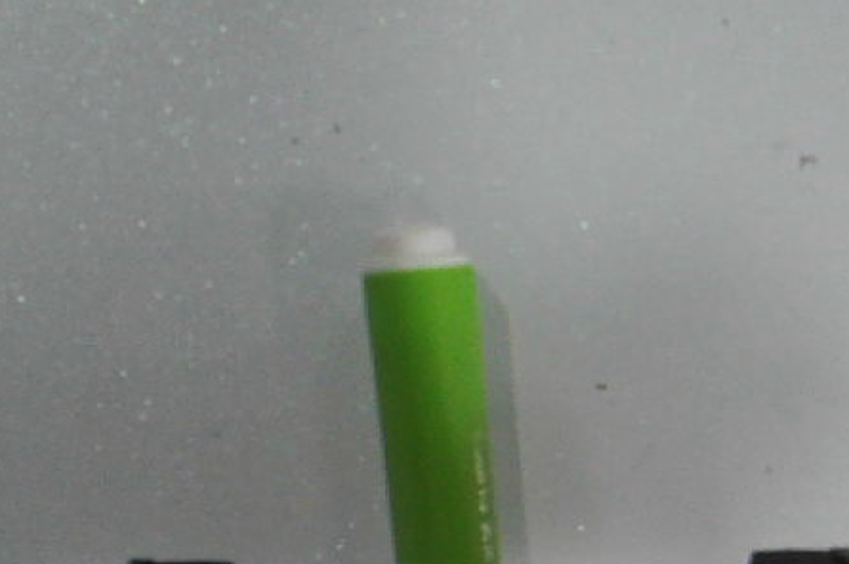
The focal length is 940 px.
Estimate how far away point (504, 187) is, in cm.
13.9
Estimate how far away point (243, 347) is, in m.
0.139
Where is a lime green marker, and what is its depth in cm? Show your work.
Position in the image: (422, 290)
Endpoints: (395, 547), (497, 536)
Size in the image = sqrt((497 - 395)^2 + (547 - 536)^2) = 103 px
Actual size ≈ 1.4 cm
Depth = focal length * actual size / size in the image = 940 * 1.4 / 103 = 12.8 cm
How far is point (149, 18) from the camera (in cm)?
13.4
